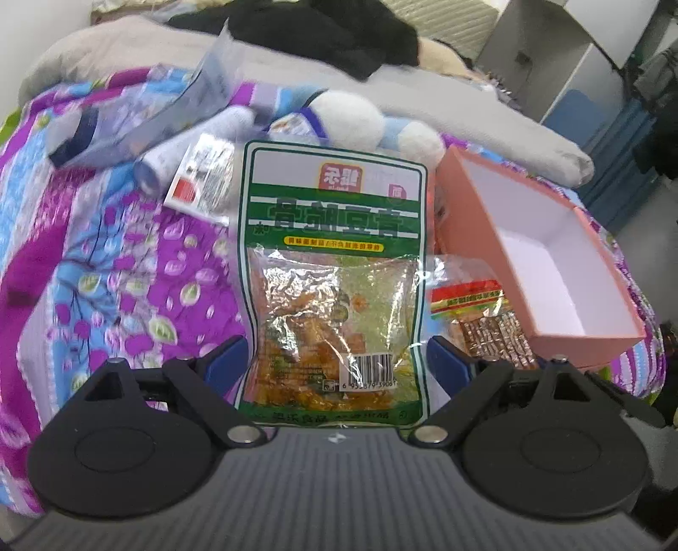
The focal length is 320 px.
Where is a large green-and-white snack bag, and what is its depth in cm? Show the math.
Location: (334, 271)
Edge pixels: (241, 283), (425, 286)
Size in pixels = √((425 - 241)² + (286 - 283)²) = 184 px
Real size ≈ 9.1 cm
Distance = focal length · real size / size in pixels = 320 · 9.1 / 184 = 15.8 cm
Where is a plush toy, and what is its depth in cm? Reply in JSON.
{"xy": [364, 123], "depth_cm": 43.3}
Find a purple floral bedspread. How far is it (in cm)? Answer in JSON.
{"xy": [126, 275], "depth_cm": 26.3}
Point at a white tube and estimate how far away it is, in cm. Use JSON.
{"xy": [190, 148], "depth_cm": 35.3}
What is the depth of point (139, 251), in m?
0.283
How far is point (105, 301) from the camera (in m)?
0.241
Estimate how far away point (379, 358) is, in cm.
13.7
